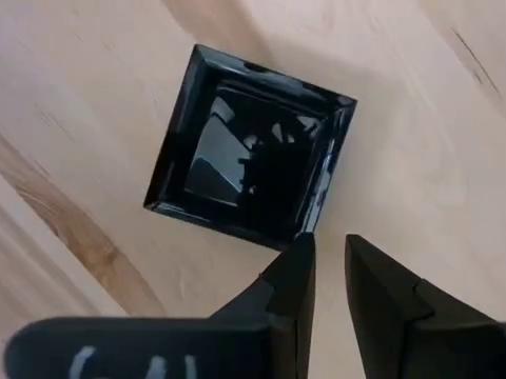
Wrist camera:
The square mini plate at (258, 125) is roughly 6.1 centimetres across.
